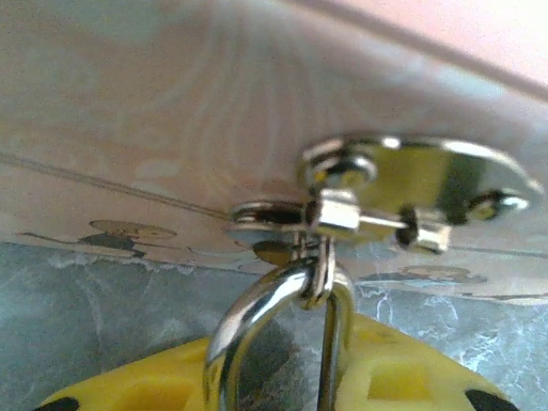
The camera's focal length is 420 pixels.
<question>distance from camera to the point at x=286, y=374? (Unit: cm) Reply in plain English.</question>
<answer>The point at x=286, y=374 is at a depth of 10.3 cm.</answer>
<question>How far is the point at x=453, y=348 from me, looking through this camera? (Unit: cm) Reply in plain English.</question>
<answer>Relative to the camera, the point at x=453, y=348 sits at a depth of 12.5 cm.</answer>
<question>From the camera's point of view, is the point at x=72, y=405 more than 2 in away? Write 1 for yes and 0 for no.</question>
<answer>1</answer>
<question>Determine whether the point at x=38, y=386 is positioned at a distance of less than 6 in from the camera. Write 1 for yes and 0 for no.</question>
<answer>1</answer>
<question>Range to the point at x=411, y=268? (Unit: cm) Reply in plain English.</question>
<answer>The estimated depth of the point at x=411, y=268 from the camera is 8.7 cm.</answer>
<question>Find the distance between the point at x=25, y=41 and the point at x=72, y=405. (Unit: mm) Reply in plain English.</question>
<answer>The real-world distance between the point at x=25, y=41 and the point at x=72, y=405 is approximately 53 mm.</answer>
